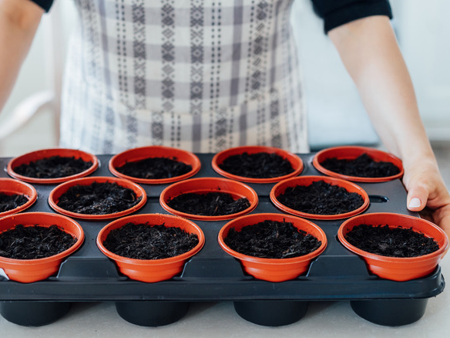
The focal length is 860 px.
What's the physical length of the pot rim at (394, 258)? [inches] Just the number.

4.4

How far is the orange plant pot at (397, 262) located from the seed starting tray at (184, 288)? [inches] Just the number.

8.3

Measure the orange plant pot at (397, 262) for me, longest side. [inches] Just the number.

4.2

